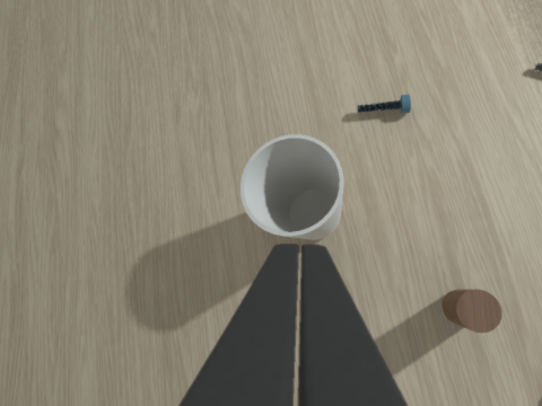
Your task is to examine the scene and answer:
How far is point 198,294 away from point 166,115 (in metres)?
0.225

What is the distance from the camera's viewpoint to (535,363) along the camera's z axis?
0.275 meters

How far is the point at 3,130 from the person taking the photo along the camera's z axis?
0.520m

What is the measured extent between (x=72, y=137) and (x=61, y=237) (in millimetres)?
133

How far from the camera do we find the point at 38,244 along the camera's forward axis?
454 mm

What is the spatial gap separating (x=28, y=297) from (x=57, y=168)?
16.1 cm

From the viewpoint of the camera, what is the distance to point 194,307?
0.375m

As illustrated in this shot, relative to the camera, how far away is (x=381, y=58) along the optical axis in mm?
383

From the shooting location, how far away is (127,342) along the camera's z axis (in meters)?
0.388

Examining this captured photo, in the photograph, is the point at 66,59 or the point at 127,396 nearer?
the point at 127,396

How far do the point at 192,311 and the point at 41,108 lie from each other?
364mm

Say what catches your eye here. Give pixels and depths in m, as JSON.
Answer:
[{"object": "bolt", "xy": [388, 105], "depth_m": 0.353}, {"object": "cylinder", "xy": [472, 309], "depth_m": 0.248}, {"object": "cup", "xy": [294, 187], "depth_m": 0.350}]

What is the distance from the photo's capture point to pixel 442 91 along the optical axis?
1.161 feet

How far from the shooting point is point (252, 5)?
453mm

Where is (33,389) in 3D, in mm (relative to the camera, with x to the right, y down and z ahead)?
(-259, 205, 406)

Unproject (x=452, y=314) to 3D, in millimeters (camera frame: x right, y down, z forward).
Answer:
(147, 90, 268)
